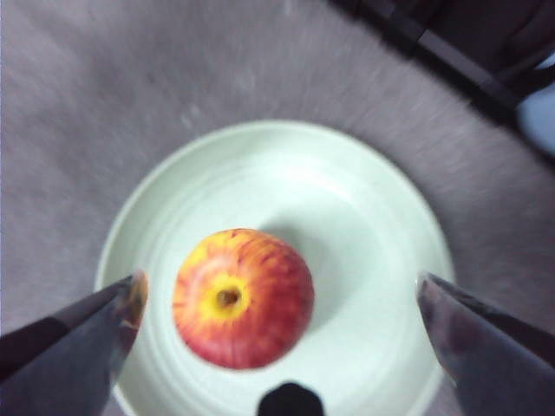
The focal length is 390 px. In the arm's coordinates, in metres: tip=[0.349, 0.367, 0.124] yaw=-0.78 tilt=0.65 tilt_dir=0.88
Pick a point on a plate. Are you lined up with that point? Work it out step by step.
Plate: at (364, 217)
Going straight down, the gripper lands at: (289, 289)
Gap right in the image ≈ 0.043 m
Gap up in the image ≈ 0.047 m
Image right, in the arm's axes = (cos(yaw), sin(yaw)) = (cos(-0.78), sin(-0.78)) = (0.711, -0.703)
Image up, in the arm's axes = (-sin(yaw), cos(yaw)) = (0.703, 0.711)
Move = gap right × image right + gap up × image up = 0.043 × (0.711, -0.703) + 0.047 × (0.703, 0.711) = (0.064, 0.003) m
New position = tip + move = (0.349, 0.367) + (0.064, 0.003) = (0.413, 0.370) m
Distance to move = √(0.064² + 0.003²) = 0.064 m
Lined up (within 0.02 m)? 0.064 ≥ 0.02, so no
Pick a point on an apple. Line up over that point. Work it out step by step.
Apple: at (244, 297)
Going straight down, the gripper lands at: (289, 289)
Gap right in the image ≈ -0.019 m
Gap up in the image ≈ -0.003 m
Image right, in the arm's axes = (cos(yaw), sin(yaw)) = (cos(-0.78), sin(-0.78)) = (0.711, -0.703)
Image up, in the arm's axes = (-sin(yaw), cos(yaw)) = (0.703, 0.711)
Move = gap right × image right + gap up × image up = -0.019 × (0.711, -0.703) + (-0.003) × (0.703, 0.711) = (-0.016, 0.011) m
New position = tip + move = (0.349, 0.367) + (-0.016, 0.011) = (0.333, 0.378) m
Distance to move = √((-0.016)² + 0.011²) = 0.019 m
Lined up already (within 0.02 m)? 0.019 < 0.02, so yes
